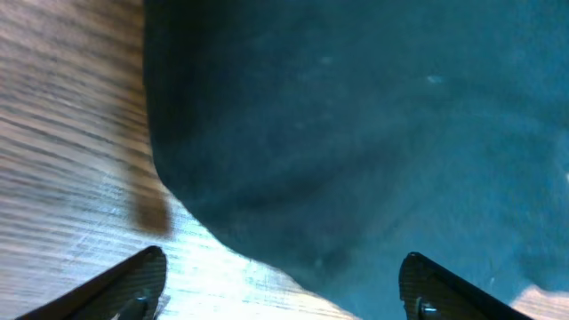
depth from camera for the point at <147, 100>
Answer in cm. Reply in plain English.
The point at <147, 100> sits about 8.6 centimeters away.
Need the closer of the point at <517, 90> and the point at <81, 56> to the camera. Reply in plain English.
The nearer one is the point at <81, 56>.
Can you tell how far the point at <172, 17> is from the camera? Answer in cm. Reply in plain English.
Depth: 8.0 centimeters.
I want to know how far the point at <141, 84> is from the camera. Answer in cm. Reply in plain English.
The depth is 8.4 centimeters.
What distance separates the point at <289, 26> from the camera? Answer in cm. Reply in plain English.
Roughly 8.7 centimeters.
